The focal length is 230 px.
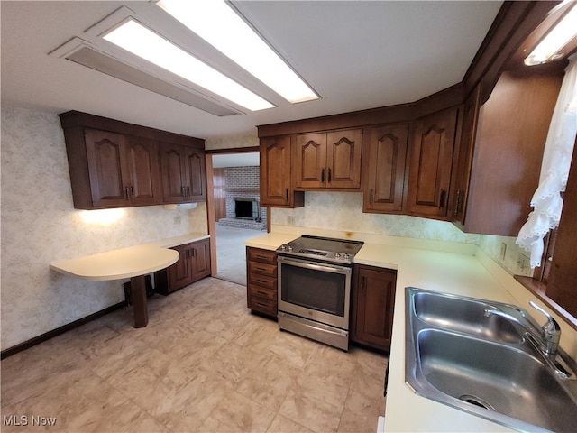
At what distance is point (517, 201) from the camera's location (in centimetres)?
122

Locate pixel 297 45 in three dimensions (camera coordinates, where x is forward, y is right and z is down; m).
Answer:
(1.15, 0.05, -0.86)

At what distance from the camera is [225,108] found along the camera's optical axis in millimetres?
2070

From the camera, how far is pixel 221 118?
2.40 m

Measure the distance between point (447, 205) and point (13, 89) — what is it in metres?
3.31

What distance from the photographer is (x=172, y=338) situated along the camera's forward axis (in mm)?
2432

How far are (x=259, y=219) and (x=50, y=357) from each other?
6321 mm

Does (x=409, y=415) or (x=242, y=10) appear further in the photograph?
(x=242, y=10)

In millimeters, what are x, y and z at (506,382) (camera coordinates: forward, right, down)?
(1044, 1000, 760)

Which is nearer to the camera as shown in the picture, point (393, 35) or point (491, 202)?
point (393, 35)

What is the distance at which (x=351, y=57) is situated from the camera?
125 centimetres

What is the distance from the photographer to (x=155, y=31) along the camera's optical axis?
103 centimetres

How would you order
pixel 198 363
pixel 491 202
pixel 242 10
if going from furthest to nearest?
1. pixel 198 363
2. pixel 491 202
3. pixel 242 10

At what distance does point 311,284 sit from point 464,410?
164 cm

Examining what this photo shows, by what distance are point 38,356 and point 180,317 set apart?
1.24m

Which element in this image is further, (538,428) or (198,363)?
(198,363)

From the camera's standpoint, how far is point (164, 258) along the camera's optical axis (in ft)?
8.54

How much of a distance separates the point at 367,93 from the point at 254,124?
137 centimetres

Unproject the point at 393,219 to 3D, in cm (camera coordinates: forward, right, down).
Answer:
(251, 116, 3)

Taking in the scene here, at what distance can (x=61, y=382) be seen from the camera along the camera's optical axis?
1877 millimetres

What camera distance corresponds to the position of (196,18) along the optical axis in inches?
38.0

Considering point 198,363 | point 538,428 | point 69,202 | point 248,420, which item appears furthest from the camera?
point 69,202

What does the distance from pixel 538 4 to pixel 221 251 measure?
5.69 m
